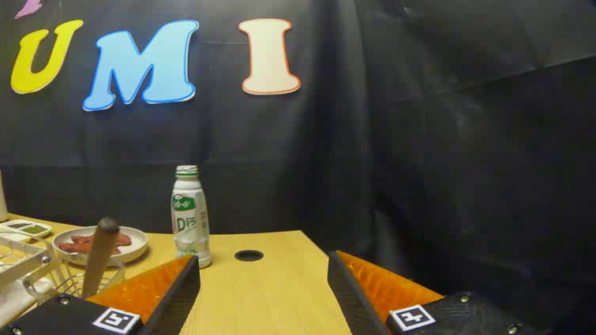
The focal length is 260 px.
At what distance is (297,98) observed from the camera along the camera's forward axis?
2.321 ft

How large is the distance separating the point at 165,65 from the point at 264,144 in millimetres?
392

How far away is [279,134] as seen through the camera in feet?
2.261

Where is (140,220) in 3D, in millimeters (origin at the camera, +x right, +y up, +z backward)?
(-409, -166, -577)

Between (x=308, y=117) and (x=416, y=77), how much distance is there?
1.060 feet

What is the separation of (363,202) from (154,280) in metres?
0.665

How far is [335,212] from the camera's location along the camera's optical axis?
0.724 m

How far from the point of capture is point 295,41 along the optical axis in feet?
2.341

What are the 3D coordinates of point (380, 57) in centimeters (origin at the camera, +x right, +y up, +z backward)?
(25.4, 37.0, -67.9)

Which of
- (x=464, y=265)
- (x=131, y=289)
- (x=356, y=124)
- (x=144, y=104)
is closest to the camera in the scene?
(x=131, y=289)

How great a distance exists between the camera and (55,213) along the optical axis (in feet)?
1.614

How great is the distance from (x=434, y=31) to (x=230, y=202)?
71.6 centimetres

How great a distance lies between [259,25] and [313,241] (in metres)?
0.768

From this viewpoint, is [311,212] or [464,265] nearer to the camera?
[464,265]

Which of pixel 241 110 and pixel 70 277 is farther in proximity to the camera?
pixel 241 110

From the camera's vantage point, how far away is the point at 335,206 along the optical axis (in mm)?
724

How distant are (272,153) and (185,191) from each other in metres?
0.340

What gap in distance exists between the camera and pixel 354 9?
2.470 ft

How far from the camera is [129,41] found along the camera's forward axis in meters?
0.577

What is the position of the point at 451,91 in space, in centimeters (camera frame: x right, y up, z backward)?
(34.0, 18.1, -47.1)

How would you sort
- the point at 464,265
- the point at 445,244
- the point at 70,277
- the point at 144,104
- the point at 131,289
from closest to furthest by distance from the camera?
the point at 131,289, the point at 70,277, the point at 464,265, the point at 445,244, the point at 144,104

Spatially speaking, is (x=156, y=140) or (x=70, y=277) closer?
(x=70, y=277)

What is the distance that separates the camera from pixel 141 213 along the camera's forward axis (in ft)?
1.903
